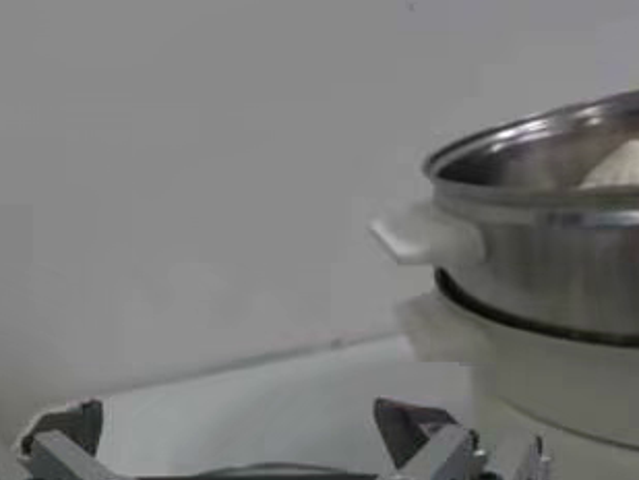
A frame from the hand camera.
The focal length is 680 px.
Operator: Tell me how far into the scene the point at (x=307, y=383) sits, measured from the camera.
A. 1393 mm B. 665 mm
Robot: B
Operator: Tell me how far into the scene the point at (x=635, y=452) sits, measured from the camera.
A. 348 mm B. 511 mm
Robot: A
Operator: Tell me how far into the scene the point at (x=546, y=150) sits, measured from the camera.
A. 532 mm B. 327 mm
Robot: A
Operator: Tell me how far into the scene the point at (x=449, y=197) sits, measured from the camera.
A. 385 mm B. 721 mm
Robot: A
